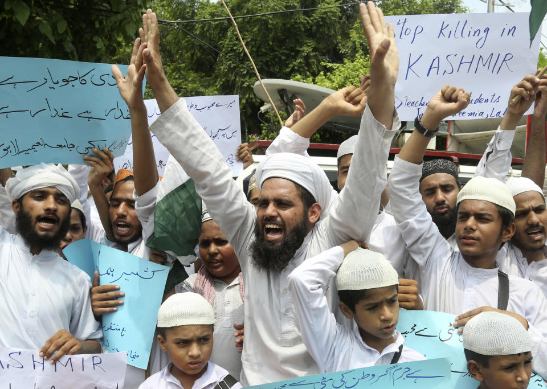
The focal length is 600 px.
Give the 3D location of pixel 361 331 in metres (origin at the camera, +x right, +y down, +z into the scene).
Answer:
(0.41, 0.64, 2.77)

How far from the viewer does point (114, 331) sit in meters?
3.15

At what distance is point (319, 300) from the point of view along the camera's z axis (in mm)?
2576

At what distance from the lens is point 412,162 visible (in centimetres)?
314

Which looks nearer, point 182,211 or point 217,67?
point 182,211

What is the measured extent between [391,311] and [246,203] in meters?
0.85

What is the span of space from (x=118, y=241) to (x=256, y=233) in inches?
47.5

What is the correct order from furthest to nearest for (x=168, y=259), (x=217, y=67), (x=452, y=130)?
(x=217, y=67)
(x=452, y=130)
(x=168, y=259)

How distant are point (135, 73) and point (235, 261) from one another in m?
1.19

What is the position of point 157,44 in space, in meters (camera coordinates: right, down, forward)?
(-0.55, -0.71, 2.82)

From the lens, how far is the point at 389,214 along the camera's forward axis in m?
3.99

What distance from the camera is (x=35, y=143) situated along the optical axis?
3.40 meters

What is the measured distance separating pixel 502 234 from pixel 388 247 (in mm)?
611

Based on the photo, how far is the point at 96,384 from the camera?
2939 mm

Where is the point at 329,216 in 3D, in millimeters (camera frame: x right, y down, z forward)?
(269, 108, 2893)

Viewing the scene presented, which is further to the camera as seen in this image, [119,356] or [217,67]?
[217,67]

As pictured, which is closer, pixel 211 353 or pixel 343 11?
pixel 211 353

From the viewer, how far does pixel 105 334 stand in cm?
319

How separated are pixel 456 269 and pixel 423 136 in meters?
0.73

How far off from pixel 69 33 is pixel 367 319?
14.4ft

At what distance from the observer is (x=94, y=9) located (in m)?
6.13

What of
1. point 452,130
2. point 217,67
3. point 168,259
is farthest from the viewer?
point 217,67

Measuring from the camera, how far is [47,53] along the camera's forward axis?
5641mm
